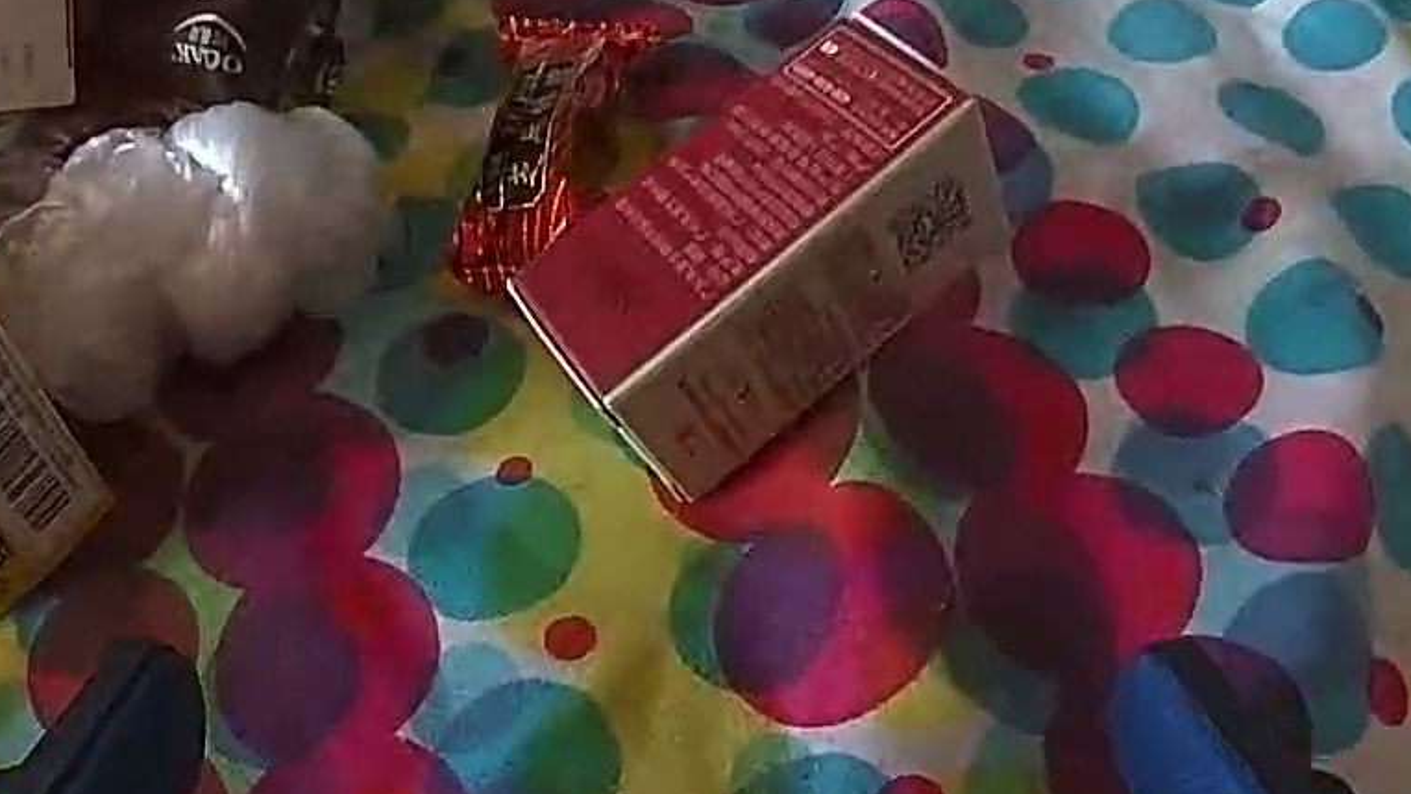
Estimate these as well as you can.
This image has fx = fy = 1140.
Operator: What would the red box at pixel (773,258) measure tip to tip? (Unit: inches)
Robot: I make the red box at pixel (773,258) about 2.4 inches.
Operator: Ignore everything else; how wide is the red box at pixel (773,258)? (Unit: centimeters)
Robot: Somewhere near 3.8 centimeters.
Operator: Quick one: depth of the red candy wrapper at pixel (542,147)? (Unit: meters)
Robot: It's roughly 0.186 meters from the lens.
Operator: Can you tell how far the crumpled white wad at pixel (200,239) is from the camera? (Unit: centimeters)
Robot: Roughly 16.9 centimeters.
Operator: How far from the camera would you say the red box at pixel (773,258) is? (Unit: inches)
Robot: 5.4 inches, roughly.
